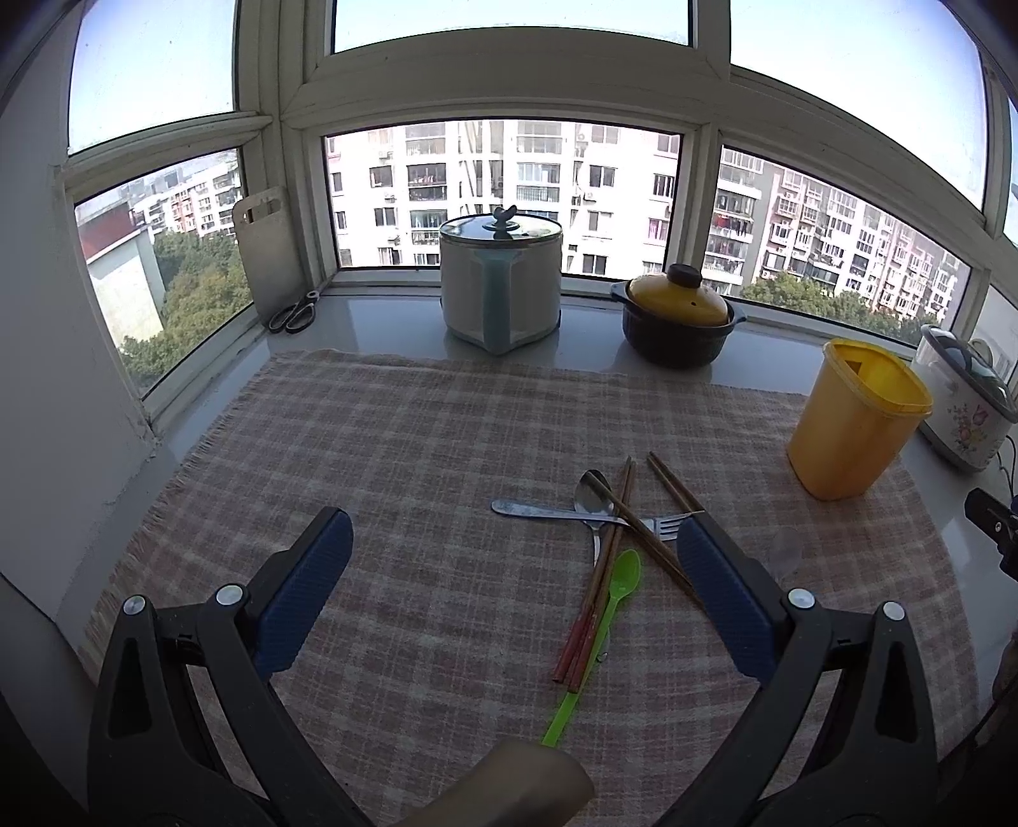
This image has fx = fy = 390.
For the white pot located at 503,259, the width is 16 centimeters.
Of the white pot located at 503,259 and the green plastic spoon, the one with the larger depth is the white pot.
